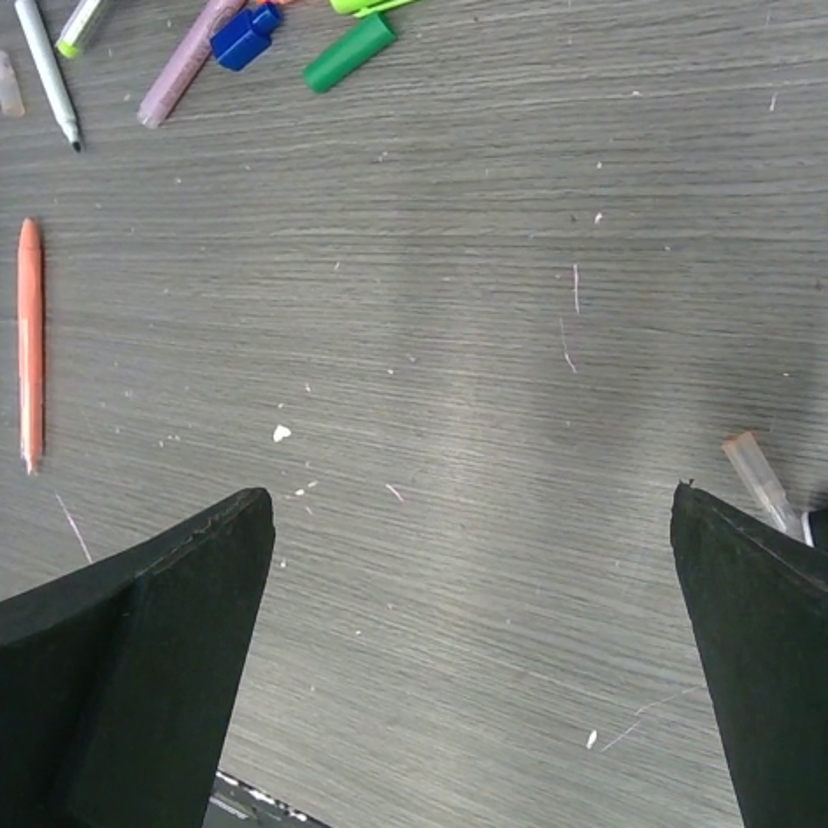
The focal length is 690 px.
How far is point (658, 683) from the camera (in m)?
0.248
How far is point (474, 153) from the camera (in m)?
0.256
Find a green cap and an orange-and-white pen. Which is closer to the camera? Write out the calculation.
Green cap: at (372, 34), depth ≈ 25.8 cm
Orange-and-white pen: at (30, 253), depth ≈ 37.2 cm
Comparison: 25.8 < 37.2
Closer to the camera: green cap
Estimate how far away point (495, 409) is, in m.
0.264
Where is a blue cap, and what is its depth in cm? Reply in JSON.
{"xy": [235, 46], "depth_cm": 28.7}
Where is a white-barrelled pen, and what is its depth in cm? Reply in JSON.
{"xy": [41, 34], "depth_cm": 35.0}
